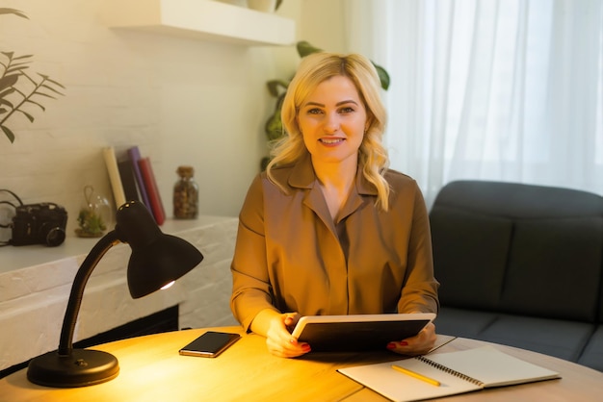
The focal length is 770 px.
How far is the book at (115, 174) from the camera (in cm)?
287.1
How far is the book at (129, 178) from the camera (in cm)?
292.8
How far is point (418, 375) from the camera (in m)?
1.560
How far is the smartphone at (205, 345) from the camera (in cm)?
173.8
